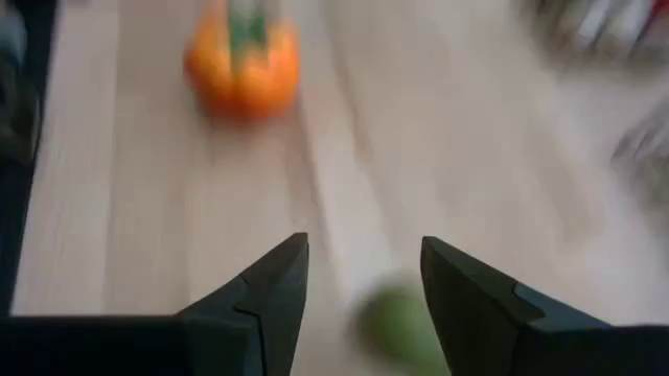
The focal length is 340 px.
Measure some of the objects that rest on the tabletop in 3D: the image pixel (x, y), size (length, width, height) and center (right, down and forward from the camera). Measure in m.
orange bell pepper: [236, 67], [0.073, 0.061, 0.063], [-0.065, -0.078, 0.248] m

